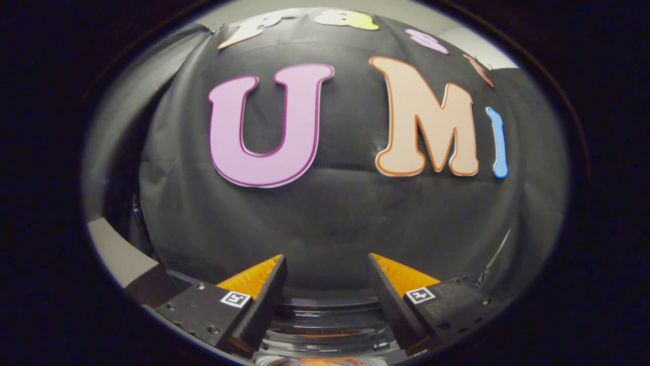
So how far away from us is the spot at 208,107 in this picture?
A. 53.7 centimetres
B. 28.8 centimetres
B

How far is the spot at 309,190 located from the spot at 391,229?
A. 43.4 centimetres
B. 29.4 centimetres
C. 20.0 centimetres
C

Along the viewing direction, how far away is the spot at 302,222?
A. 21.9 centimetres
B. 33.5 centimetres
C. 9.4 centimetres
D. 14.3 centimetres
B

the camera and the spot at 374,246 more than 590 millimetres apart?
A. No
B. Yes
A

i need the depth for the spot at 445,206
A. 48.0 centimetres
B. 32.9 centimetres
B

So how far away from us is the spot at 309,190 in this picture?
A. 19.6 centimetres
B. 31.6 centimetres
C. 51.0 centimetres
B

